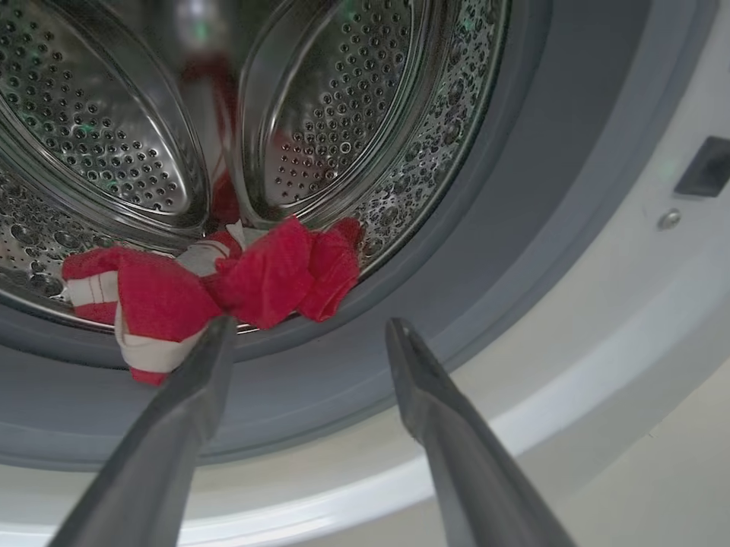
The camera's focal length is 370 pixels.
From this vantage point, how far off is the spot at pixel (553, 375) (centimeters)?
The depth is 19.3 centimeters.

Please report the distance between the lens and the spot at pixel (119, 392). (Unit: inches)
About 6.3 inches from the camera.

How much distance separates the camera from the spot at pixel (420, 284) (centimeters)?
17.1 centimeters, roughly.

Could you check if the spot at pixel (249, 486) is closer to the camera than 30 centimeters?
Yes.

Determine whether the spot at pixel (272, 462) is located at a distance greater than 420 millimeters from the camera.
No.

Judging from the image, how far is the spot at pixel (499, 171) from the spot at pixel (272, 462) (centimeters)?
Straight line: 17.5 centimeters.

